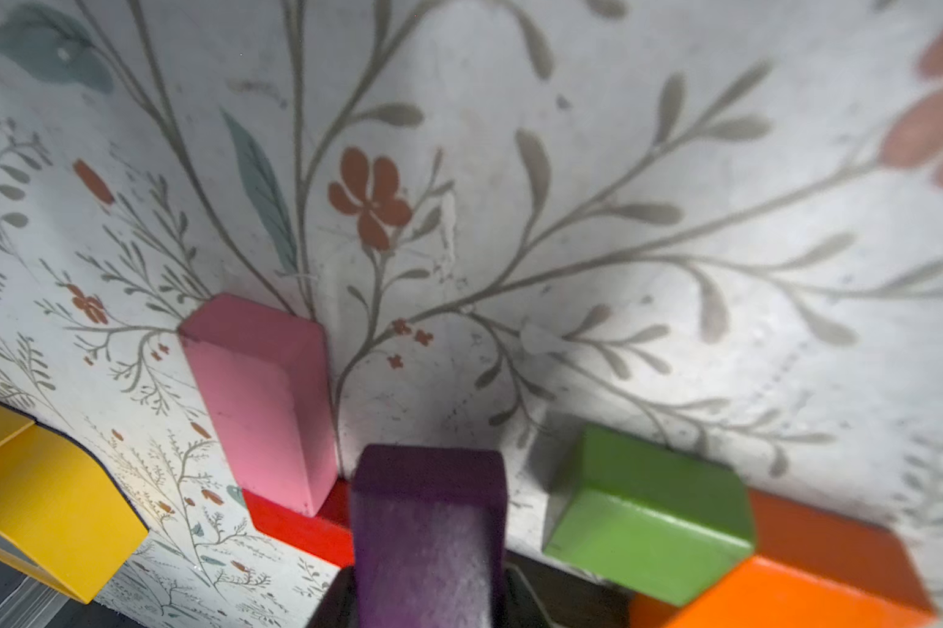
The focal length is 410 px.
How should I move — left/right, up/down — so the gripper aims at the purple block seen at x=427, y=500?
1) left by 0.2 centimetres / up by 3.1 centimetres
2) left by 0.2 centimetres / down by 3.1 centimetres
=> 1) left by 0.2 centimetres / up by 3.1 centimetres
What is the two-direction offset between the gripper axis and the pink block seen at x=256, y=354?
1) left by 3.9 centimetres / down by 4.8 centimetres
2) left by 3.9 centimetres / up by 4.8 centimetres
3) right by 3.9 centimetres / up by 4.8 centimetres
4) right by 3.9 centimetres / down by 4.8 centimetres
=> 2) left by 3.9 centimetres / up by 4.8 centimetres
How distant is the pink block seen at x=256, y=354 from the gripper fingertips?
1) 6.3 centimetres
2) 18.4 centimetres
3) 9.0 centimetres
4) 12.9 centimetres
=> 1) 6.3 centimetres
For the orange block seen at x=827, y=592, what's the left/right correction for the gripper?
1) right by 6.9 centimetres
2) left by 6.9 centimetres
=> 1) right by 6.9 centimetres
